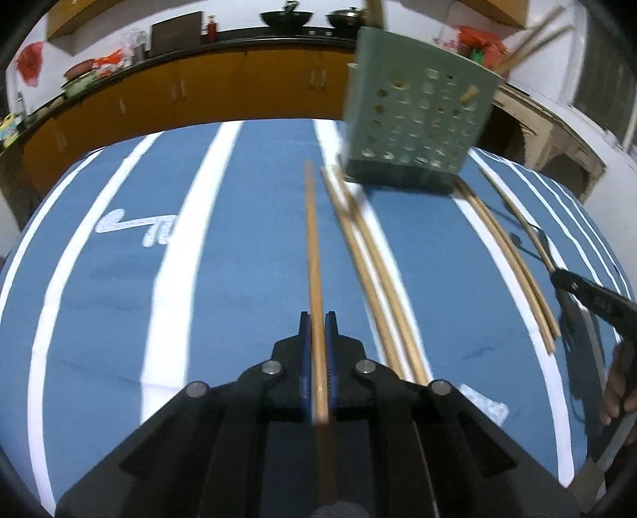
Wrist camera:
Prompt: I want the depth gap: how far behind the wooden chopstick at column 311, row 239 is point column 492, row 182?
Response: The front-to-back separation from the wooden chopstick at column 311, row 239 back to point column 492, row 182 is 0.114 m.

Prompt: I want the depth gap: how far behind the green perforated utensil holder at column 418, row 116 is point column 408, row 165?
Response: The front-to-back separation from the green perforated utensil holder at column 418, row 116 back to point column 408, row 165 is 0.042 m.

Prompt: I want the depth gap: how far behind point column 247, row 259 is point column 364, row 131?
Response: The front-to-back separation from point column 247, row 259 back to point column 364, row 131 is 0.028 m.

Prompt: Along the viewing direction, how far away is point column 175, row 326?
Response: The distance between the camera and point column 175, row 326 comes out to 0.120 m.

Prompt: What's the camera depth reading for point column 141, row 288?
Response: From the viewpoint of this photo, point column 141, row 288 is 0.131 m away.

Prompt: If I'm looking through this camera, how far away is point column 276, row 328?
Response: The estimated depth of point column 276, row 328 from the camera is 0.128 m.

